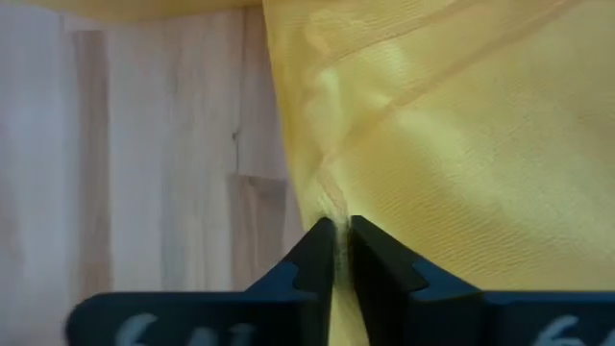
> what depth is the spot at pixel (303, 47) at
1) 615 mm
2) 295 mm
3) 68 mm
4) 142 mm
4
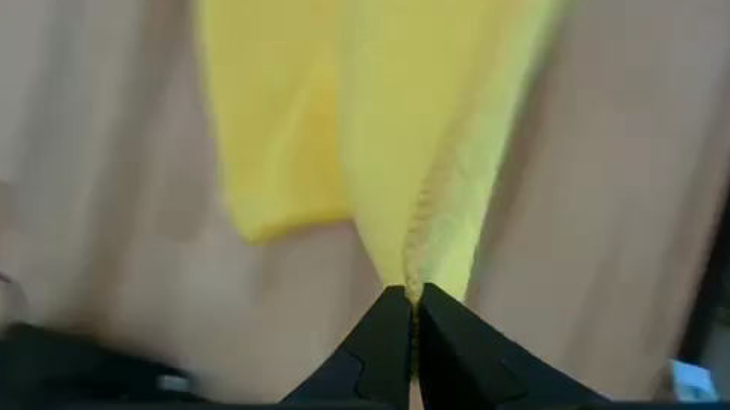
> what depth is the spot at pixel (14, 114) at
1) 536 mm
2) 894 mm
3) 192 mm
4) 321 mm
4
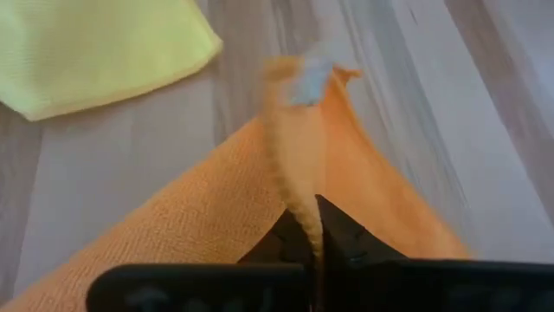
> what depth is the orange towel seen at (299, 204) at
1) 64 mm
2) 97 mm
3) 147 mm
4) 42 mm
2
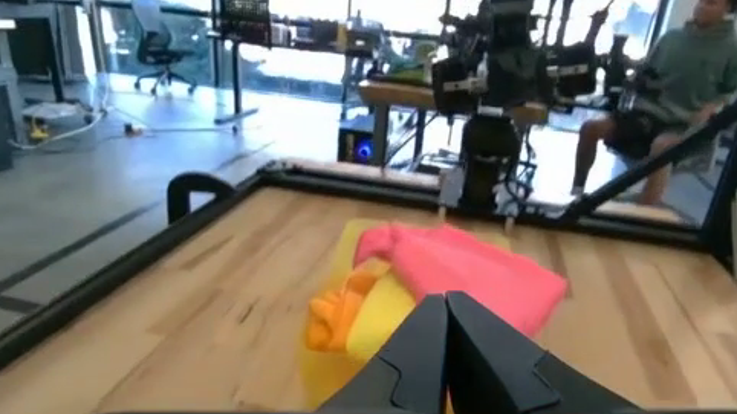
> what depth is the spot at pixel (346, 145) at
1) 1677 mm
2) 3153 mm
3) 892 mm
2
